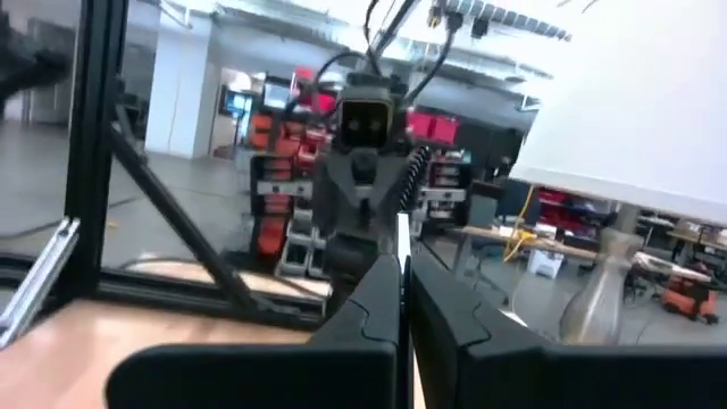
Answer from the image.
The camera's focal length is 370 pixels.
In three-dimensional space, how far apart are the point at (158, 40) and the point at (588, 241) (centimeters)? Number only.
513.6
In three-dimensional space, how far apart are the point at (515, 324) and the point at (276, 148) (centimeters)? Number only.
243.8
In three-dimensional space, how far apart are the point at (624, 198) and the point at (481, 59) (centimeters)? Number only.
434.6
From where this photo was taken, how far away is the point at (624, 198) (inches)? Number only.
11.8
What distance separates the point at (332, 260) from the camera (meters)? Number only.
0.524
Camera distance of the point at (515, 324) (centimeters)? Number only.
6.5
